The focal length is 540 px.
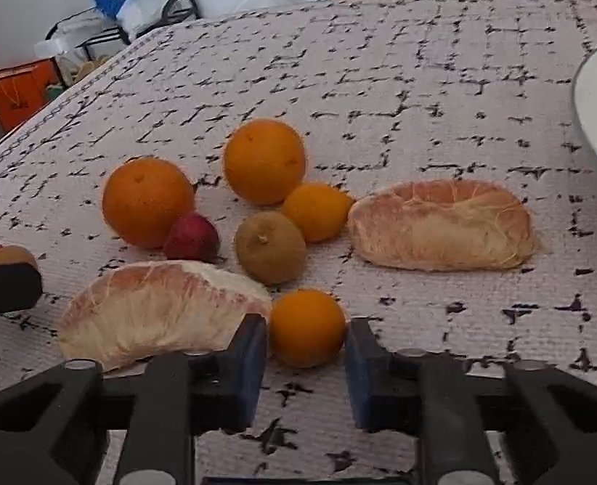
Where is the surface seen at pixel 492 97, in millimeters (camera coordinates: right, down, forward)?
(102, -75, 265)

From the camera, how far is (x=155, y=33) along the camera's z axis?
534mm

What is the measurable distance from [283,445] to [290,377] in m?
0.025

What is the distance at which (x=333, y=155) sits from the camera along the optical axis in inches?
10.35

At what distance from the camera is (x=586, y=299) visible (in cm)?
16.2

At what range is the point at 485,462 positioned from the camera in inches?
2.49

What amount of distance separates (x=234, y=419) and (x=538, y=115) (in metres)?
0.223

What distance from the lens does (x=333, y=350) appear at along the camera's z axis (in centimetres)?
16.4

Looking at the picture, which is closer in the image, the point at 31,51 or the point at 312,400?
the point at 312,400

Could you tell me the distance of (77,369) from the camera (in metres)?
0.088

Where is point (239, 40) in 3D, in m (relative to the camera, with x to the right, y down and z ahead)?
(-0.051, -0.172, 0.440)

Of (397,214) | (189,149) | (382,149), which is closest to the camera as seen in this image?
(397,214)

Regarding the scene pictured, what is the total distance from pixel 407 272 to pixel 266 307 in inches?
2.08

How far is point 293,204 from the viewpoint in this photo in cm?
21.4

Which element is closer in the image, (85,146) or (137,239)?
(137,239)

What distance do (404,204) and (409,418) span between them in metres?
0.116

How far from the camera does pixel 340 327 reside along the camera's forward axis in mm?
163
